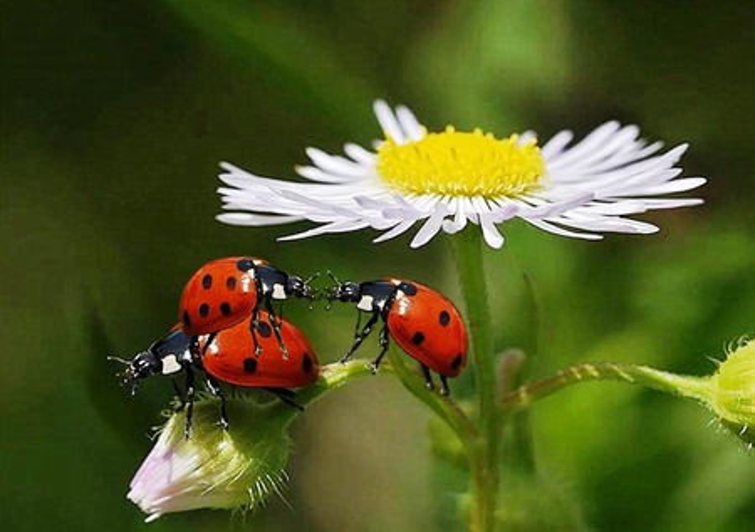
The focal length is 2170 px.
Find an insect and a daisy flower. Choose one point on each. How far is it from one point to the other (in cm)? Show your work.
Insect: pixel (229, 363), depth ≈ 8.6 cm
Daisy flower: pixel (467, 185), depth ≈ 9.6 cm
Offset in the image plane ≈ 1.2 cm
Depth offset = 9.6 - 8.6 = 1.0 cm
Total distance = √(offset in the image plane² + depth offset²) = √(1.2² + 1.0²) = 1.6 cm
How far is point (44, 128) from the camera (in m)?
0.126
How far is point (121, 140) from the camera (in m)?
0.127
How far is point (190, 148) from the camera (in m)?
0.128
